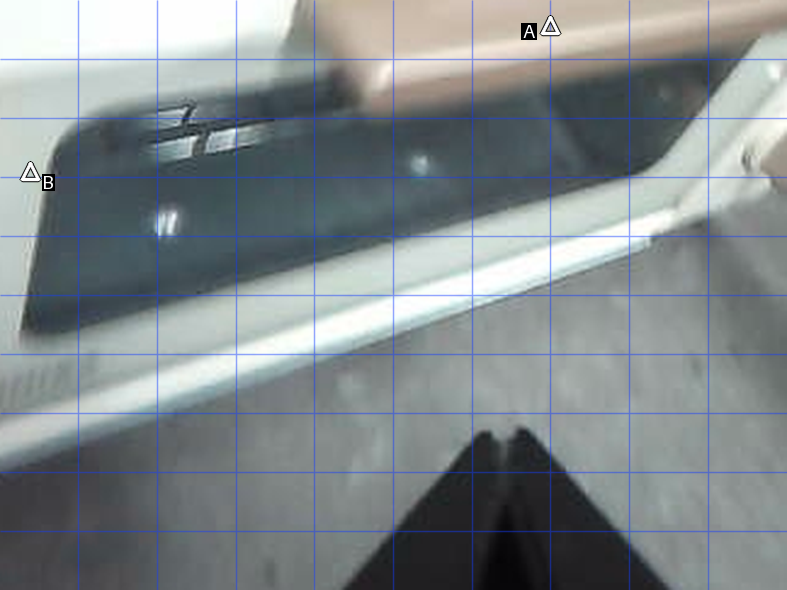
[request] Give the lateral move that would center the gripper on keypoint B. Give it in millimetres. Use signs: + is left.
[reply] 94
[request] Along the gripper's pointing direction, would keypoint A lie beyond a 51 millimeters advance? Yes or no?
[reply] yes
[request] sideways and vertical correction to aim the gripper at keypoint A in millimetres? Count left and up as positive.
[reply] -8, 24
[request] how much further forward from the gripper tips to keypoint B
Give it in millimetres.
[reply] 99
